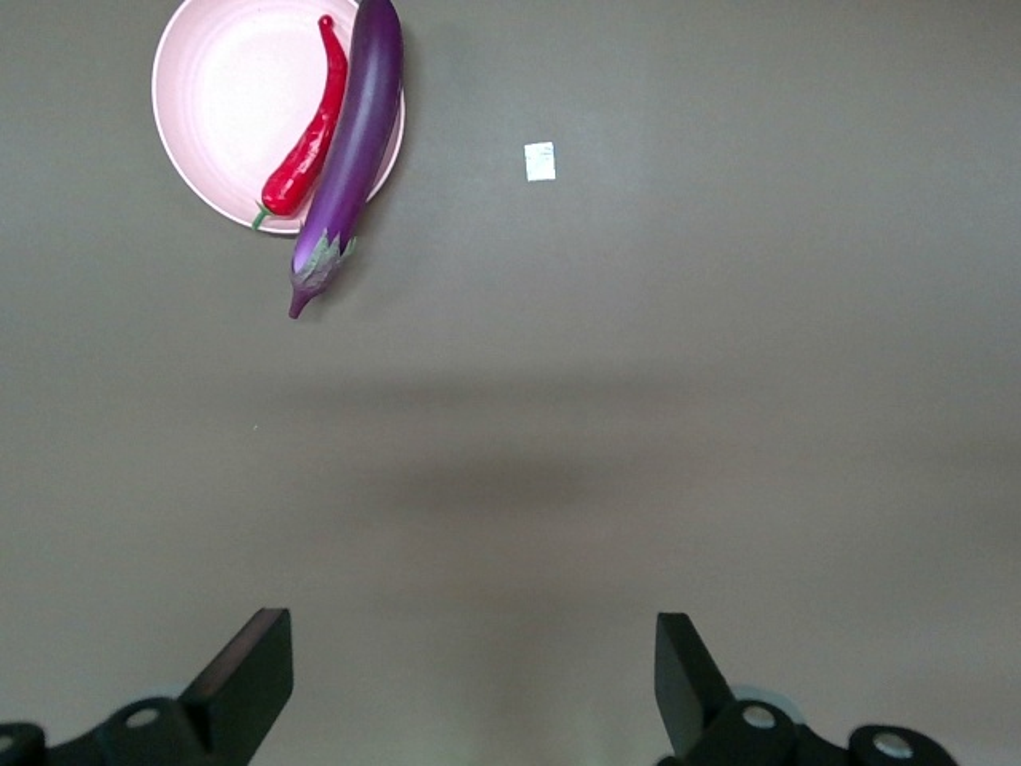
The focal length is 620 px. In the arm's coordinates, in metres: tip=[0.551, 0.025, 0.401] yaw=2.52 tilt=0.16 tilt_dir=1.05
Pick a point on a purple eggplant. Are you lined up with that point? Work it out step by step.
Purple eggplant: at (370, 107)
Spot straight below the gripper: (496, 350)
Offset right in the picture ~ -0.088 m
Offset up in the picture ~ 0.194 m
Picture right, in the arm's axes = (cos(yaw), sin(yaw)) = (cos(2.52), sin(2.52)) = (-0.813, 0.582)
Picture up, in the arm's axes = (-sin(yaw), cos(yaw)) = (-0.582, -0.813)
Move = offset right * picture right + offset up * picture up = -0.088 * (-0.813, 0.582) + 0.194 * (-0.582, -0.813) = (-0.041, -0.209) m
Goal = tip + move = (0.551, 0.025) + (-0.041, -0.209) = (0.510, -0.184) m
Length of the move = sqrt((-0.041)**2 + (-0.209)**2) = 0.213 m
Lined up (within 0.02 m)? 0.213 >= 0.02, so no
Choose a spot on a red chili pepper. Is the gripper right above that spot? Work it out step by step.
Red chili pepper: at (292, 179)
Spot straight below the gripper: (496, 350)
Offset right in the picture ~ -0.158 m
Offset up in the picture ~ 0.148 m
Picture right, in the arm's axes = (cos(yaw), sin(yaw)) = (cos(2.52), sin(2.52)) = (-0.813, 0.582)
Picture up, in the arm's axes = (-sin(yaw), cos(yaw)) = (-0.582, -0.813)
Move = offset right * picture right + offset up * picture up = -0.158 * (-0.813, 0.582) + 0.148 * (-0.582, -0.813) = (0.042, -0.212) m
Goal = tip + move = (0.551, 0.025) + (0.042, -0.212) = (0.593, -0.187) m
Length of the move = sqrt(0.042**2 + (-0.212)**2) = 0.216 m
Lined up (within 0.02 m)? 0.216 >= 0.02, so no
